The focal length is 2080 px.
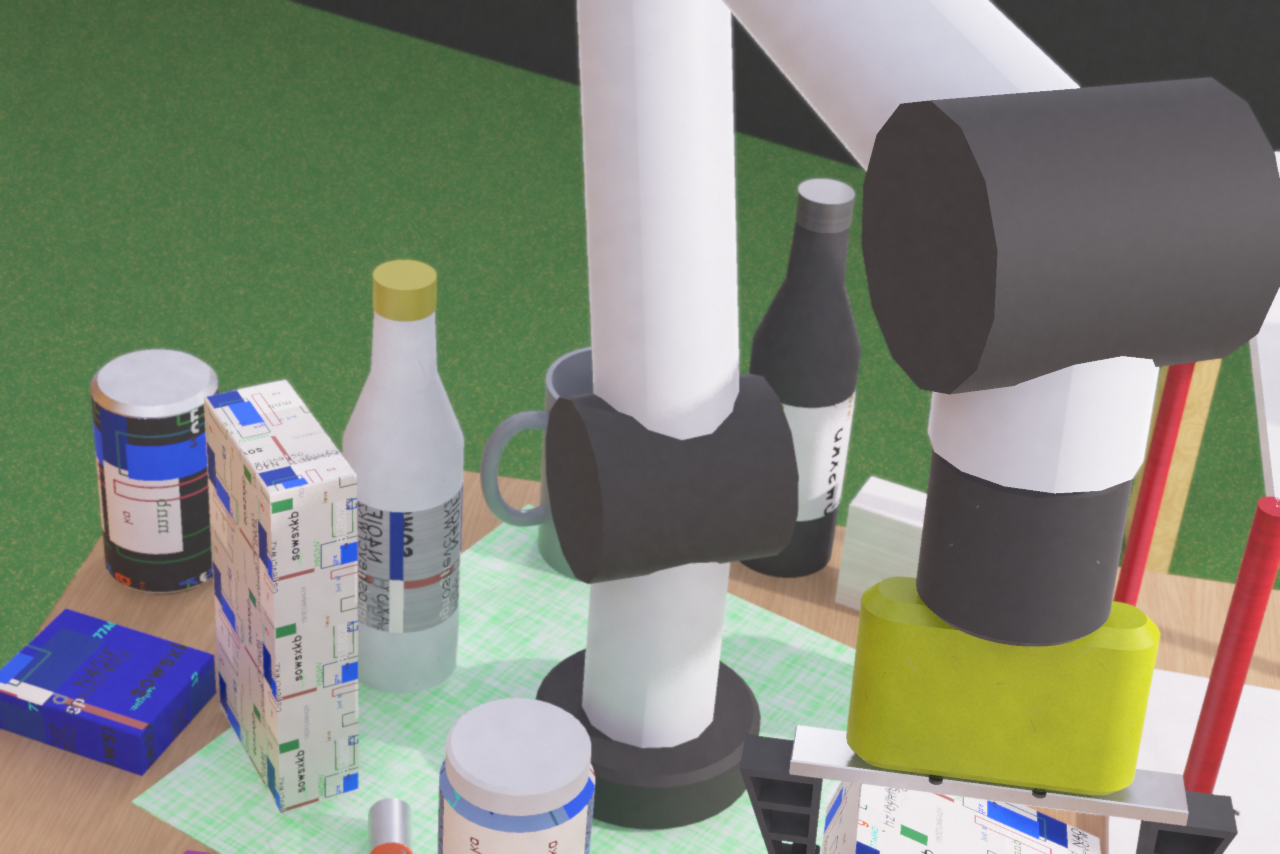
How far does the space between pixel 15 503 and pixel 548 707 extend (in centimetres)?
200.6

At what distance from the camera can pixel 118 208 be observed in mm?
3460

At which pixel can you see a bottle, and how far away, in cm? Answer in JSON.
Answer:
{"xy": [812, 369], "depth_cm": 111.8}

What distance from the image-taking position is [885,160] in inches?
24.47

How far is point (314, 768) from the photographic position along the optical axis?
3.263 ft

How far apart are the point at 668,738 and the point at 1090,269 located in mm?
484

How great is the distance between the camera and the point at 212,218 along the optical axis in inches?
135.93

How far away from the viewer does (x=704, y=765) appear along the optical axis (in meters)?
0.998

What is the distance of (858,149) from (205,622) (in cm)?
57.9

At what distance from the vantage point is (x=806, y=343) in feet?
3.657

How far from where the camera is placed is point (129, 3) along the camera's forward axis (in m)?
4.220

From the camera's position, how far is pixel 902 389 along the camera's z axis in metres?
3.137

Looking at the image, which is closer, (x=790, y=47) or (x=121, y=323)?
(x=790, y=47)

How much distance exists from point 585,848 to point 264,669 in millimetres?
186

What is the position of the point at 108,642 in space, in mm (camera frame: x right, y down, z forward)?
(-271, 110, 1060)

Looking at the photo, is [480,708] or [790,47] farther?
[480,708]

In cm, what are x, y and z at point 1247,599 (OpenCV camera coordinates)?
(21.2, 6.0, 72.6)

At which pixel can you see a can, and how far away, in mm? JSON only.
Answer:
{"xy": [154, 469], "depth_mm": 1090}

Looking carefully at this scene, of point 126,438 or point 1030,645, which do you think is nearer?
point 1030,645
